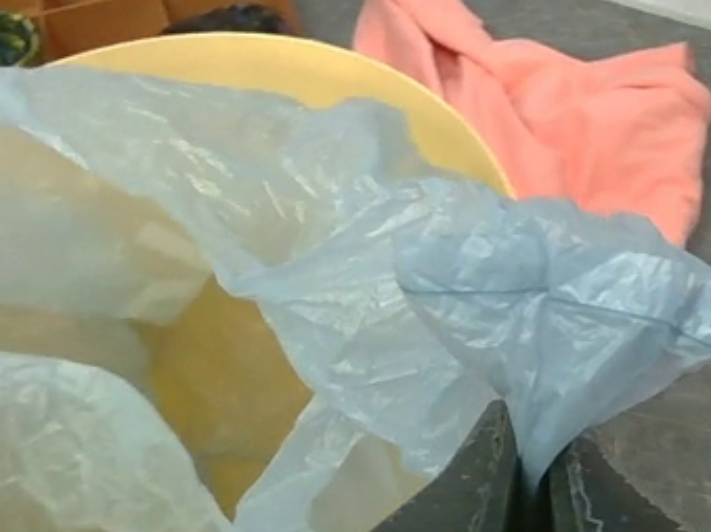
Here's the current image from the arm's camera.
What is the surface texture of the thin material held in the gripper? Wrinkled and shiny
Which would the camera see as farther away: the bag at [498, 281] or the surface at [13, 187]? The surface at [13, 187].
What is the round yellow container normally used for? Holding things, such as trash
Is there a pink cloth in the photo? Yes, a pink cloth lies at the upper right.
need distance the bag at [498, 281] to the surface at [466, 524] 3.3 cm.
